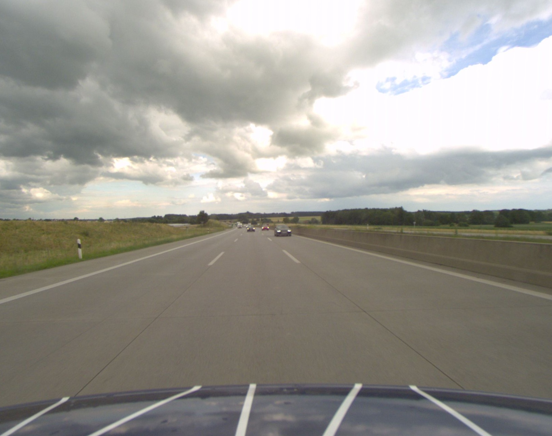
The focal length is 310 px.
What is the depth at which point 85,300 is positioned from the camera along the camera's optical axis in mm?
7024

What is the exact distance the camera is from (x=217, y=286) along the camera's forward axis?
327 inches

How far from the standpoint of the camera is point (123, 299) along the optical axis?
7.08 metres

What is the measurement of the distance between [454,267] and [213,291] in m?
7.38

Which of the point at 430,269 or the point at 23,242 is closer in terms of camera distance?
the point at 430,269

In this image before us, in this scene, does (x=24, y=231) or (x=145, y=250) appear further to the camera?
(x=24, y=231)

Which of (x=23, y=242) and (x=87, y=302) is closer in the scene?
(x=87, y=302)

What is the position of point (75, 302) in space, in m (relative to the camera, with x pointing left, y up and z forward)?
(4.66, -1.95, 6.82)

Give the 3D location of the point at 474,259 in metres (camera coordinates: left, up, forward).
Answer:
(-5.52, -1.18, 9.19)

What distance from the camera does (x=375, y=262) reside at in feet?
40.7

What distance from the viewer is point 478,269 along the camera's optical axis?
8935 millimetres

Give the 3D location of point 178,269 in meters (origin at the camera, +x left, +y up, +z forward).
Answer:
(3.86, -2.03, 11.93)

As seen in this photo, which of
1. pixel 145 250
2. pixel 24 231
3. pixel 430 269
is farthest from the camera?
pixel 24 231

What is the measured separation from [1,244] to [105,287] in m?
32.3

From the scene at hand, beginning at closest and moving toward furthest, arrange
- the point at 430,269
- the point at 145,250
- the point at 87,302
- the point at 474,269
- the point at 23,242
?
1. the point at 87,302
2. the point at 474,269
3. the point at 430,269
4. the point at 145,250
5. the point at 23,242

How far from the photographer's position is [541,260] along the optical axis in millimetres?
7215

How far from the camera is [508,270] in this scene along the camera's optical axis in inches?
316

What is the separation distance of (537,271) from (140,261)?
14686 millimetres

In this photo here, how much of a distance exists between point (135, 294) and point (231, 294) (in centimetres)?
247

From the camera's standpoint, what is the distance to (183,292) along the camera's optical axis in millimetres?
7706

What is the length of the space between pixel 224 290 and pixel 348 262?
632cm

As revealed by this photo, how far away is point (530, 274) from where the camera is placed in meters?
7.46

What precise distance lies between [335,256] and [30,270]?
12.8 metres
